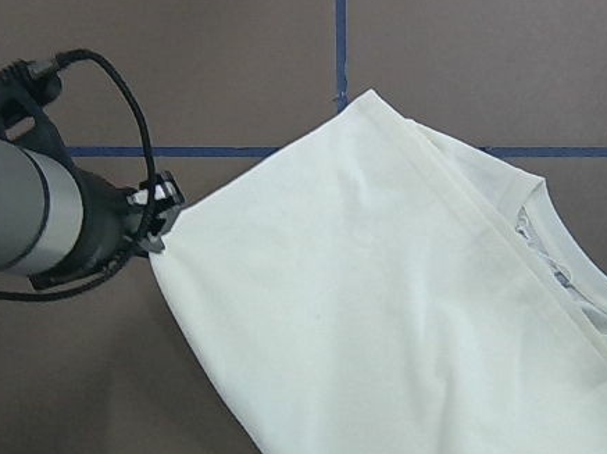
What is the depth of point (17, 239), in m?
0.524
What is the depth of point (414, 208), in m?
0.865
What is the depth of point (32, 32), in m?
0.939
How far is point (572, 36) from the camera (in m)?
0.944
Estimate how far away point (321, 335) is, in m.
0.814
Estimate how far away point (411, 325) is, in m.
0.829
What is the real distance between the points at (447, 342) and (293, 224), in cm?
16.6
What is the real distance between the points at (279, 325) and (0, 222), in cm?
33.3
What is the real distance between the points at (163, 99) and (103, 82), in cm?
6.2
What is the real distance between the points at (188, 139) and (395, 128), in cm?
19.2
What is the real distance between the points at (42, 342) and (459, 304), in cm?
35.8
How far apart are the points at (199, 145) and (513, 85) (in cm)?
30.3
